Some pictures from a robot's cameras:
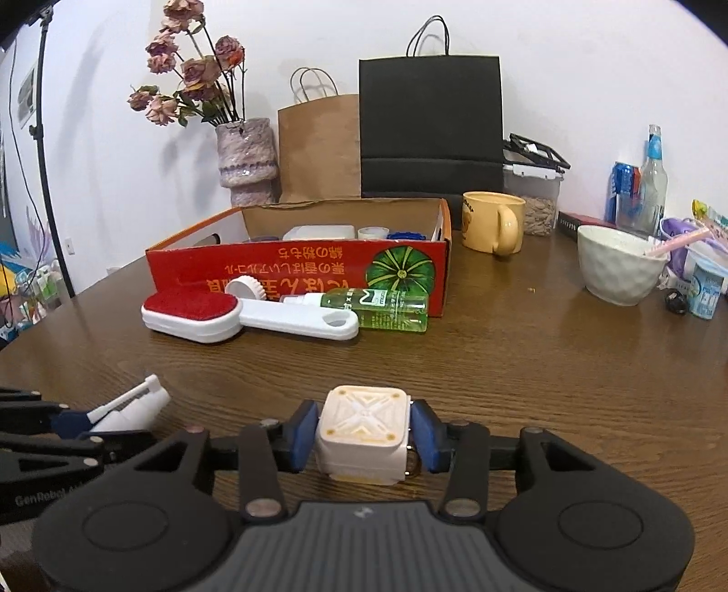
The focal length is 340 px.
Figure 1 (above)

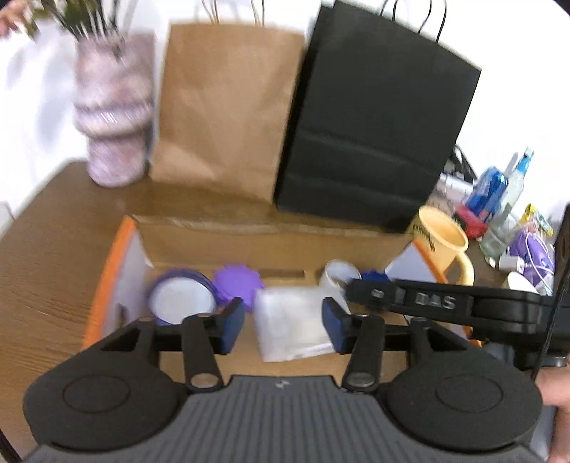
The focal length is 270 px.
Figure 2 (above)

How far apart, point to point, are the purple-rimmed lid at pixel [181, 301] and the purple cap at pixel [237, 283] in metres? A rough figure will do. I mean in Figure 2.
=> 0.06m
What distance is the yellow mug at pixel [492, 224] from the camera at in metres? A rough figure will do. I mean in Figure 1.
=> 0.43m
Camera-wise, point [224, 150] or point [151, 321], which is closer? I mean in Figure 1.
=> Point [151, 321]
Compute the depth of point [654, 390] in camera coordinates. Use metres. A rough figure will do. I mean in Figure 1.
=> 0.19m
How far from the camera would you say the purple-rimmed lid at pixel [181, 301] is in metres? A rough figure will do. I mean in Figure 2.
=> 0.24m
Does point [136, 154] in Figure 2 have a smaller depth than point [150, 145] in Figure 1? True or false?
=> True
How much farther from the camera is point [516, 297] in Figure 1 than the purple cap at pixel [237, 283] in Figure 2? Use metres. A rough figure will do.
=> 0.07m
